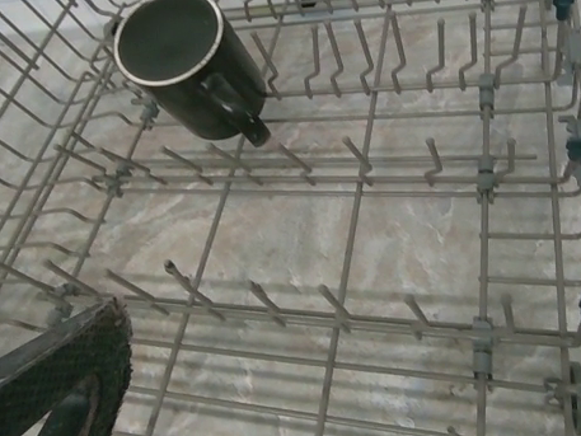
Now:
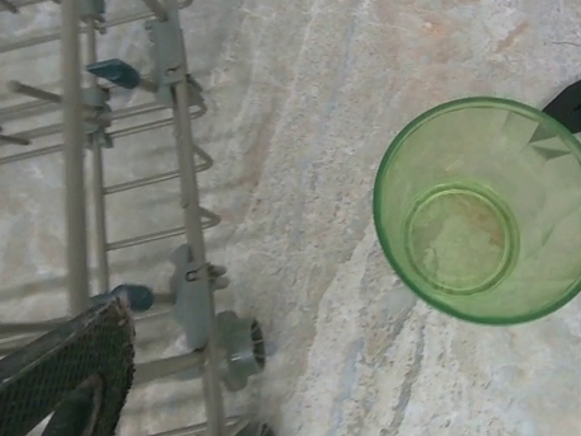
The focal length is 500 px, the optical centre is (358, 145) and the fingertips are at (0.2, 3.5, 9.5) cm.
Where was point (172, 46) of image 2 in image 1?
out of view
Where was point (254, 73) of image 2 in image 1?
out of view
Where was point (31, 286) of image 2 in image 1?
[396, 295]
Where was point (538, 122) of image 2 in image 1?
out of view
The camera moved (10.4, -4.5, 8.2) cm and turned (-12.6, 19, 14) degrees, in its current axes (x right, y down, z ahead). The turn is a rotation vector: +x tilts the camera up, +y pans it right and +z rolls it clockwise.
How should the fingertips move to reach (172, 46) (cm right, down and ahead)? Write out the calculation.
Match in image 1: out of view, so can't triangulate
Depth by eye ~ 21.7 cm
Right of the camera = (x - centre x) * depth / focal length = (172 - 358) * 21.7 / 500 = -8.1 cm
Down from the camera = (y - centre y) * depth / focal length = (46 - 145) * 21.7 / 500 = -4.3 cm
From the fingertips = (right, down, depth) - fingertips = (-8.1, -4.3, 21.7) - (0.2, 3.5, 9.5) = (-8.3, -7.8, 12.2) cm
Between the fingers? no
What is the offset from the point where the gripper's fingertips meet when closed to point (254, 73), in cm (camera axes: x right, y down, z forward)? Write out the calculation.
Match in image 1: out of view, so can't triangulate
Depth by eye ~ 30.4 cm
Right of the camera = (x - centre x) * depth / focal length = (254 - 358) * 30.4 / 500 = -6.3 cm
Down from the camera = (y - centre y) * depth / focal length = (73 - 145) * 30.4 / 500 = -4.4 cm
From the fingertips = (right, down, depth) - fingertips = (-6.3, -4.4, 30.4) - (0.2, 3.5, 9.5) = (-6.5, -7.9, 20.9) cm
Between the fingers? no
